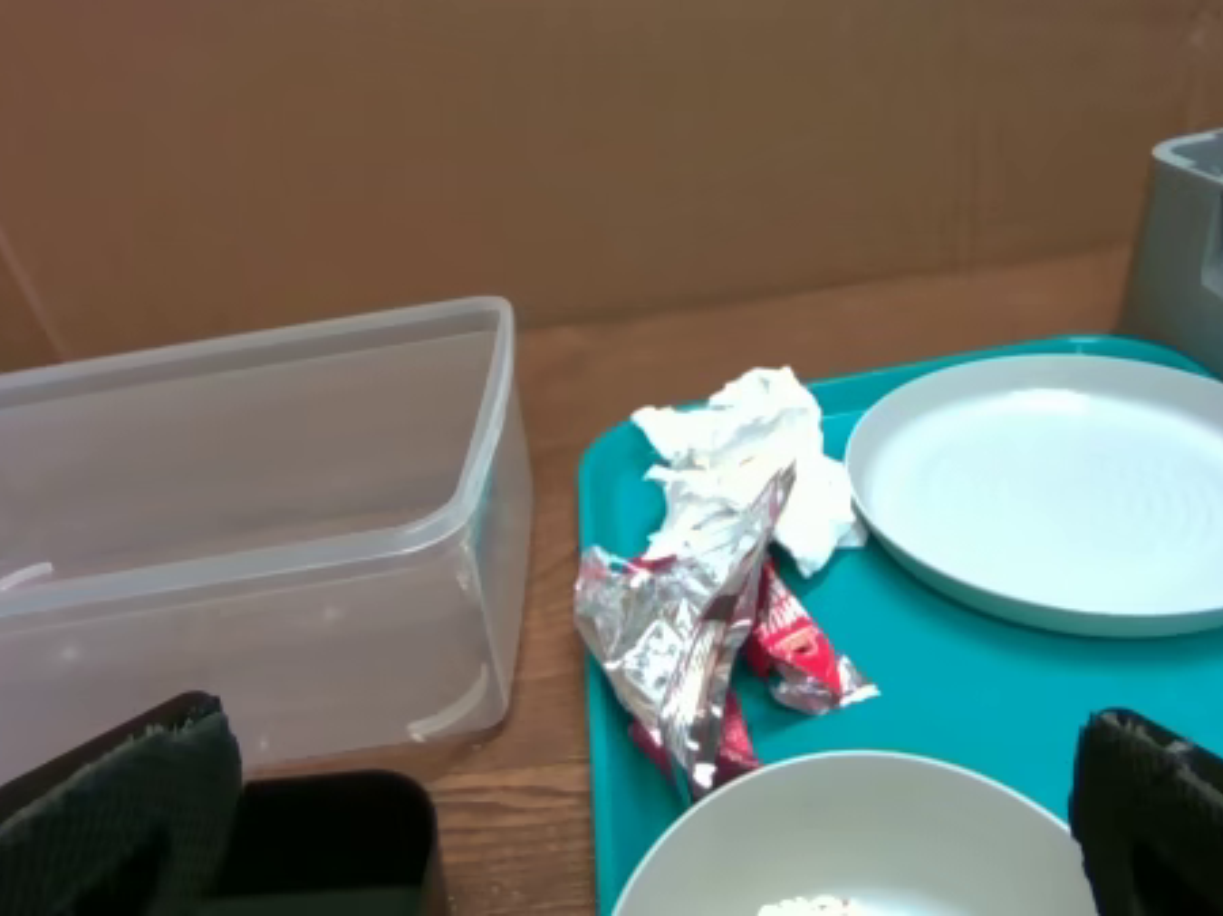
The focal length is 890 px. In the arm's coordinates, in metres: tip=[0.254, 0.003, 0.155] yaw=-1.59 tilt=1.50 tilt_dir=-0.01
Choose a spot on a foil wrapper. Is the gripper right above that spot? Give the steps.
Foil wrapper: at (664, 607)
Spot straight below the gripper: below the image
Error right in the image ≈ -0.013 m
Error up in the image ≈ 0.155 m
Image right, in the arm's axes = (cos(yaw), sin(yaw)) = (cos(-1.59), sin(-1.59)) = (-0.019, -1.000)
Image up, in the arm's axes = (-sin(yaw), cos(yaw)) = (1.000, -0.019)
Move = error right * image right + error up * image up = -0.013 * (-0.019, -1.000) + 0.155 * (1.000, -0.019) = (0.155, 0.010) m
Goal = tip + move = (0.254, 0.003) + (0.155, 0.010) = (0.409, 0.013) m
Length of the move = sqrt(0.155^2 + 0.010^2) = 0.155 m
Lined up (within 0.02 m)? 0.155 >= 0.02, so no
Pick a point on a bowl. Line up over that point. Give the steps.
Bowl: at (881, 830)
Spot straight below the gripper: below the image
Error right in the image ≈ 0.042 m
Error up in the image ≈ 0.078 m
Image right, in the arm's axes = (cos(yaw), sin(yaw)) = (cos(-1.59), sin(-1.59)) = (-0.019, -1.000)
Image up, in the arm's axes = (-sin(yaw), cos(yaw)) = (1.000, -0.019)
Move = error right * image right + error up * image up = 0.042 * (-0.019, -1.000) + 0.078 * (1.000, -0.019) = (0.077, -0.043) m
Goal = tip + move = (0.254, 0.003) + (0.077, -0.043) = (0.331, -0.040) m
Length of the move = sqrt(0.077^2 + (-0.043)^2) = 0.088 m
Lined up before the move (within 0.02 m)? 0.088 >= 0.02, so no
